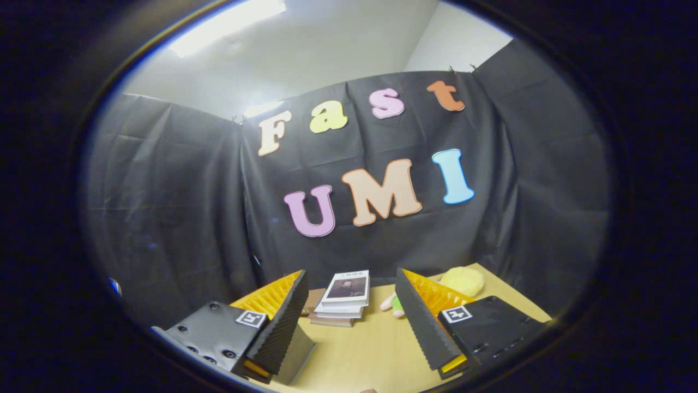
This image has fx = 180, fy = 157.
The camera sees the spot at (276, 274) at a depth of 103 cm.
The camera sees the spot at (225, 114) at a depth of 105 cm.
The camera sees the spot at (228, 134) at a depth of 98 cm.
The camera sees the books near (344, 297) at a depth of 56 cm.
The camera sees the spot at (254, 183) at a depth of 105 cm.
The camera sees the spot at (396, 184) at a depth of 91 cm.
